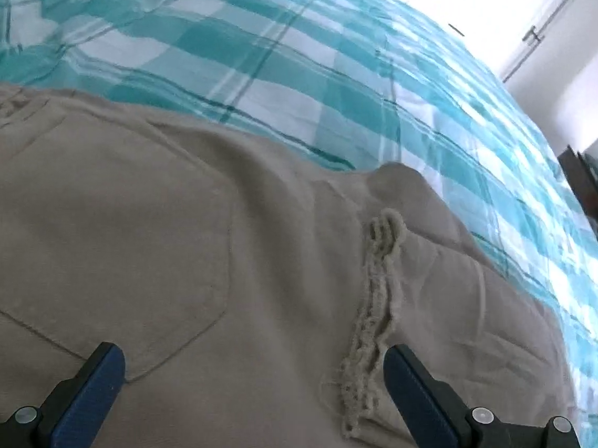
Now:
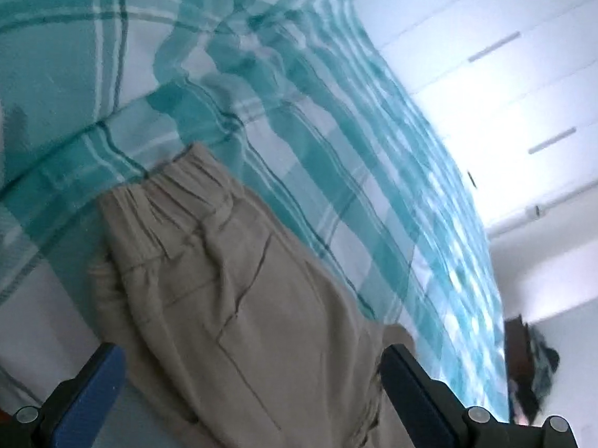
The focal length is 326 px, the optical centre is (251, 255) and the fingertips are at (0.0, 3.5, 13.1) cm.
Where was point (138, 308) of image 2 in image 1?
out of view
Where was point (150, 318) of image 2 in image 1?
out of view
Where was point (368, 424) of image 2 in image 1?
[373, 326]
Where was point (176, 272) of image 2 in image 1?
out of view
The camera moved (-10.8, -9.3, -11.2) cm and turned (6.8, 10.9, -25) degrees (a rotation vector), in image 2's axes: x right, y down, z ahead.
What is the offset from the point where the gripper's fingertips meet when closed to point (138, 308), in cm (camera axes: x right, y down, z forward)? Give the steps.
In image 1: out of view, so can't triangulate
Depth ≈ 15.9 cm
Right of the camera ≈ -5.8 cm
Down from the camera ≈ 2.7 cm
Offset = (right, down, depth) - fingertips = (-5.8, 2.7, 15.9) - (0.0, 3.5, 13.1) = (-5.8, -0.8, 2.8) cm
Would closing now pinch that exact spot? no
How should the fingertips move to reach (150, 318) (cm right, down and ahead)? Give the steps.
In image 1: out of view, so can't triangulate
Depth ≈ 16.2 cm
Right of the camera ≈ -5.3 cm
Down from the camera ≈ 3.3 cm
Offset = (right, down, depth) - fingertips = (-5.3, 3.3, 16.2) - (0.0, 3.5, 13.1) = (-5.3, -0.2, 3.1) cm
Would closing now pinch that exact spot? no
